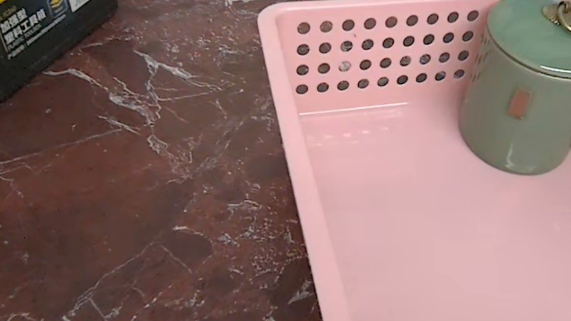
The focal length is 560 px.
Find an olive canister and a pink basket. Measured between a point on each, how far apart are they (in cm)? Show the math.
Olive canister: at (546, 57), depth ≈ 32.3 cm
Pink basket: at (529, 303), depth ≈ 31.0 cm
Difference across the image ≈ 13.0 cm
Depth difference = 32.3 - 31.0 = 1.3 cm
Distance = sqrt(difference across the image^2 + depth difference^2) = sqrt(13.0^2 + 1.3^2) = 13.1 cm
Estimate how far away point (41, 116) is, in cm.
38.5
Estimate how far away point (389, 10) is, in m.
0.36
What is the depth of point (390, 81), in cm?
40.1
